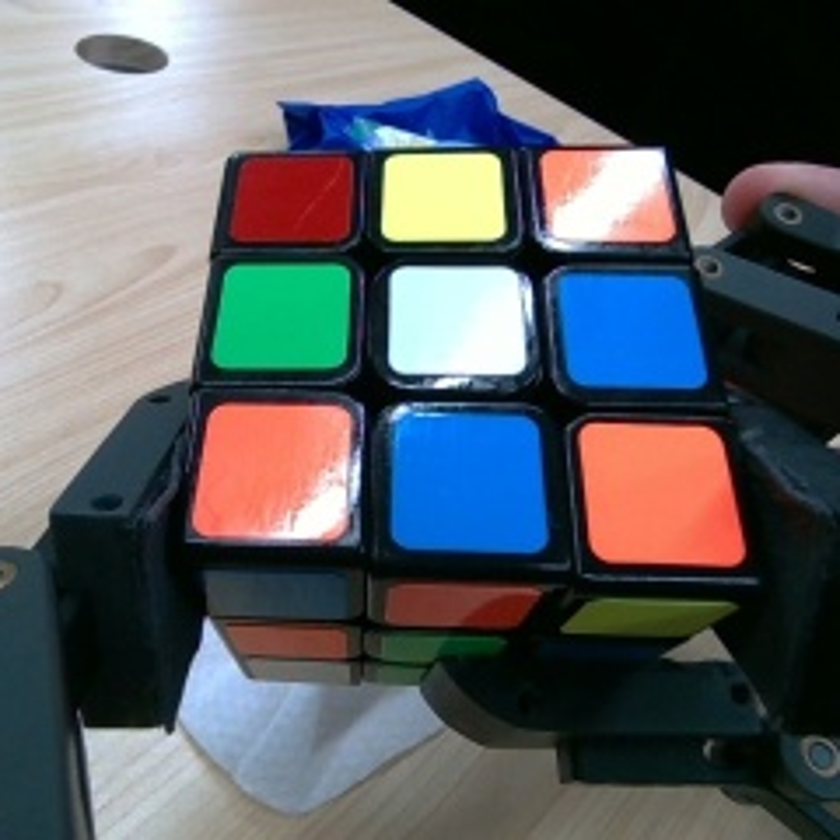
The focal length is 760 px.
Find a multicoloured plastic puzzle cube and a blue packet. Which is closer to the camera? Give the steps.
Multicoloured plastic puzzle cube: at (463, 477), depth ≈ 8.0 cm
Blue packet: at (442, 117), depth ≈ 37.3 cm
Comparison: 8.0 < 37.3
Closer to the camera: multicoloured plastic puzzle cube
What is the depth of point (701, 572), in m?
0.076
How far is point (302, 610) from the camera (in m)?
0.087
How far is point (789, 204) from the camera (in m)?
0.137
